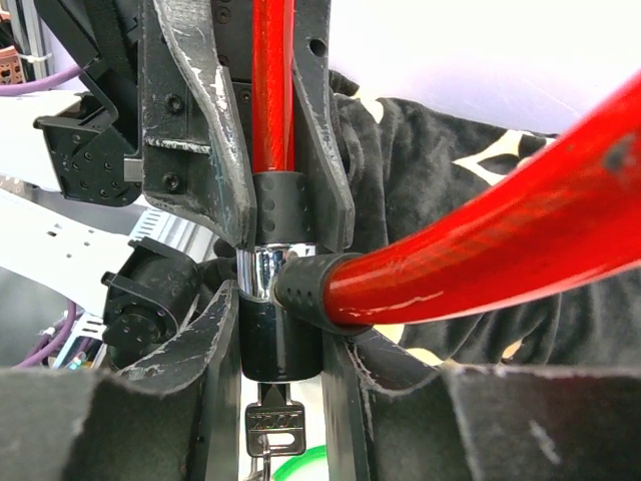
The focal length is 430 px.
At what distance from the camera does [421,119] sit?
49.2 centimetres

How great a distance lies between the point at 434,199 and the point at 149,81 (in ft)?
1.14

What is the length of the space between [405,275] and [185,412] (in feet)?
0.12

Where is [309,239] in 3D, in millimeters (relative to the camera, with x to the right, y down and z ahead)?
(-3, 0, 127)

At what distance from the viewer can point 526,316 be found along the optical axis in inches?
18.18

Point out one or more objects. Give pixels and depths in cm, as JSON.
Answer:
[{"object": "small silver key", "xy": [274, 426], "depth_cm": 12.2}]

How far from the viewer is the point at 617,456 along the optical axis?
1.26 inches

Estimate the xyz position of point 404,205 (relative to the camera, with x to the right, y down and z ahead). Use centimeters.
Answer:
(8.3, -3.5, 44.1)

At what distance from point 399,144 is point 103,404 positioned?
0.46 metres

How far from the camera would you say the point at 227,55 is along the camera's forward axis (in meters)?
0.14

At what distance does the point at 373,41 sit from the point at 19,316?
531 mm

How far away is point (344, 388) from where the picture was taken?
3.57 inches

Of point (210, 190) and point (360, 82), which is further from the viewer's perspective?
point (360, 82)

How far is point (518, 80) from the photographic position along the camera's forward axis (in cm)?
57.7

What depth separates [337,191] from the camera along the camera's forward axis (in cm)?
12.2

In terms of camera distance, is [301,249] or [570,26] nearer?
[301,249]

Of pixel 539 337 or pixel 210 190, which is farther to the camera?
pixel 539 337

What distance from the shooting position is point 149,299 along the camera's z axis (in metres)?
0.35
